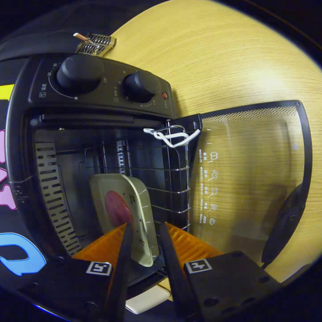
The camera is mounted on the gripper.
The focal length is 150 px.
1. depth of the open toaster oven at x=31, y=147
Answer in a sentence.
The distance between the camera and the open toaster oven at x=31, y=147 comes out to 0.079 m.
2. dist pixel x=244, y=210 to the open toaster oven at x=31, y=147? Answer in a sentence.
In the real scene, pixel x=244, y=210 and the open toaster oven at x=31, y=147 are separated by 0.239 m, point to point.
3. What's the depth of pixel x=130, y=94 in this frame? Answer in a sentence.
Pixel x=130, y=94 lies at roughly 0.124 m from the camera.
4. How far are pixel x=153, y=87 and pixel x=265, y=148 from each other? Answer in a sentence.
Measured in 3D, the distance from pixel x=153, y=87 to pixel x=265, y=148 is 0.143 m.
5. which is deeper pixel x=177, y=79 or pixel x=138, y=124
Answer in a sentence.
Comparing pixel x=177, y=79 with pixel x=138, y=124, the object at greater depth is pixel x=177, y=79.
